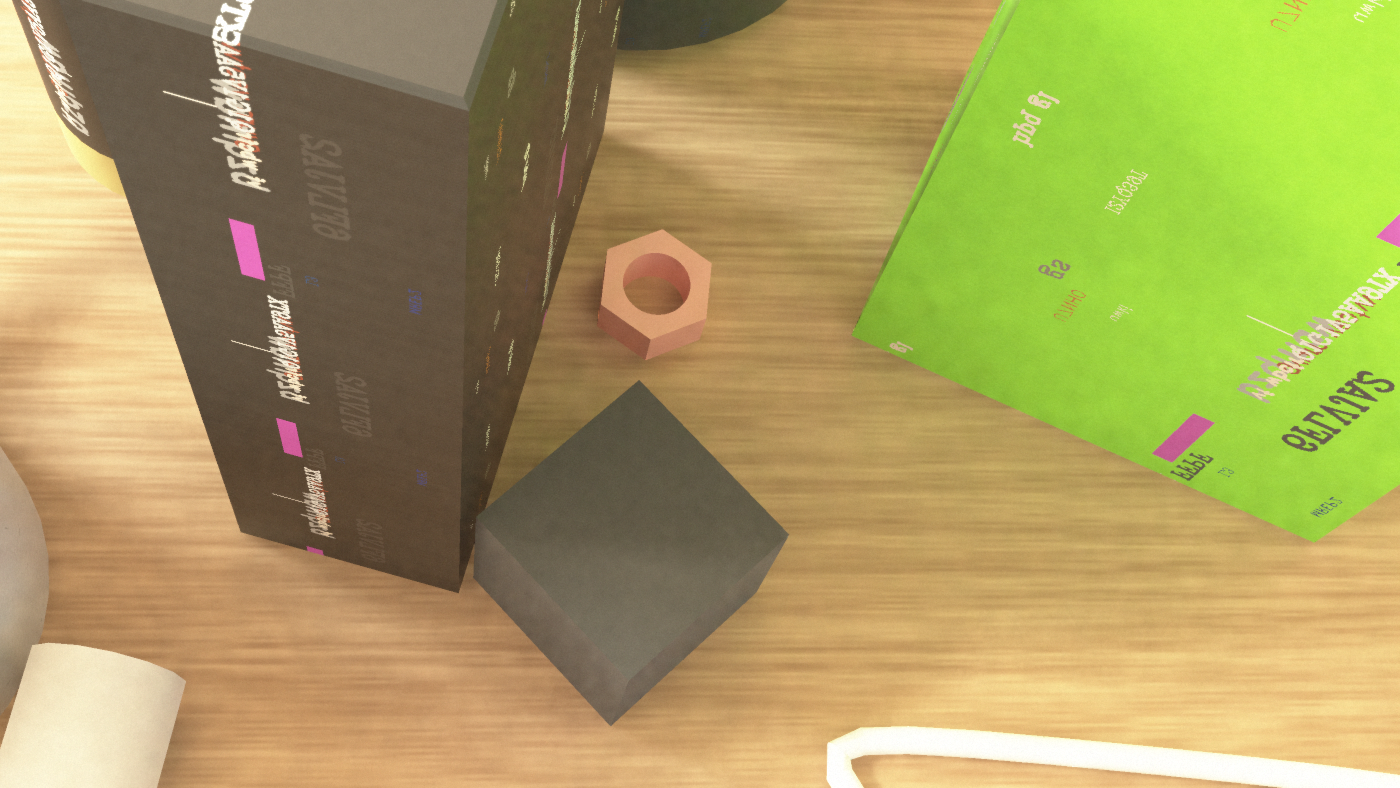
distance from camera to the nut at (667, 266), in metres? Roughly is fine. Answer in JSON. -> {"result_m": 0.35}
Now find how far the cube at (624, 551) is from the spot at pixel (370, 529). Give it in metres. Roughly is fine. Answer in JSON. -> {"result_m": 0.04}
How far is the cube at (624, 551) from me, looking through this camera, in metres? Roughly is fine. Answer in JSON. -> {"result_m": 0.30}
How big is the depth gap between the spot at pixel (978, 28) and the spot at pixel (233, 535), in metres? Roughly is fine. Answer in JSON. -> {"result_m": 0.06}
